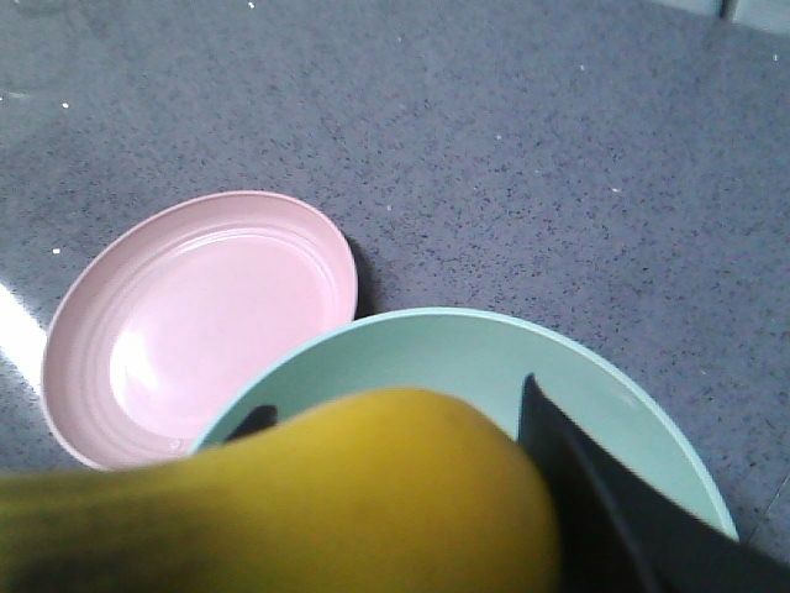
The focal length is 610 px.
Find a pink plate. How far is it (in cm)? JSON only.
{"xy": [217, 284], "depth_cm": 40.7}
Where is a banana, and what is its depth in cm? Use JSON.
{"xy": [385, 491], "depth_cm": 7.7}
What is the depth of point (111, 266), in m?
0.41
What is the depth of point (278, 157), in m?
0.48
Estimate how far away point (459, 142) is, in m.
0.45
